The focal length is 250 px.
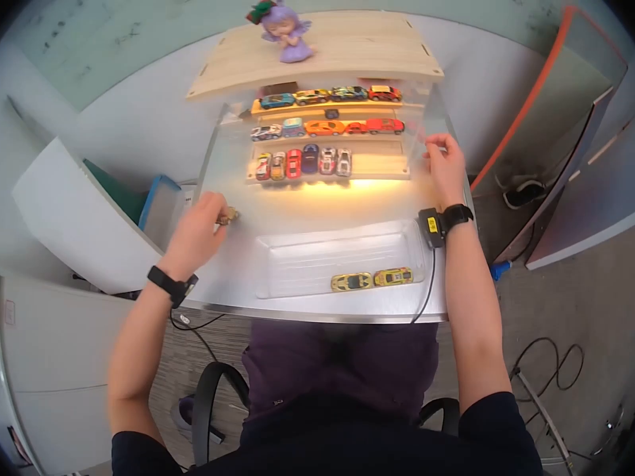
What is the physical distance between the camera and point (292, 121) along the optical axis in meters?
0.422

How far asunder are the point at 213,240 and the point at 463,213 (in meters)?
0.413

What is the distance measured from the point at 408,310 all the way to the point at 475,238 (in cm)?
16.6

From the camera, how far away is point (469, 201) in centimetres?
41.4

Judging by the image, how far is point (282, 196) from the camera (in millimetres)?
474

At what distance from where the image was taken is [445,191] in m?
0.376

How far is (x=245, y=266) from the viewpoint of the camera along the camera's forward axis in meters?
0.447

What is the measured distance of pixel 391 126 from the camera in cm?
40.9

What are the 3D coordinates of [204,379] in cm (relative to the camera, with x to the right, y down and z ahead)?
(-24.9, 31.1, 43.2)

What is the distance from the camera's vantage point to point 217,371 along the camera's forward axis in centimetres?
45.2

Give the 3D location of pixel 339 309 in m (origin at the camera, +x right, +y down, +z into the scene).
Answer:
(0.039, 0.125, 0.416)

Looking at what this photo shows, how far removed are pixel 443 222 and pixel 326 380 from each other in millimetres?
368

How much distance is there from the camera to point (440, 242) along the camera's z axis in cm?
37.5

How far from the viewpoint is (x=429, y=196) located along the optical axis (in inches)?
17.43

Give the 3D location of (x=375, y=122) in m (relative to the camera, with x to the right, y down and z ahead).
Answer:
(0.108, -0.216, 0.411)

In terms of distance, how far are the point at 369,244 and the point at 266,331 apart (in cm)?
25.8

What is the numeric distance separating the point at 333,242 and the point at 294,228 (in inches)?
3.27

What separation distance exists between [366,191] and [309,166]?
0.119 m
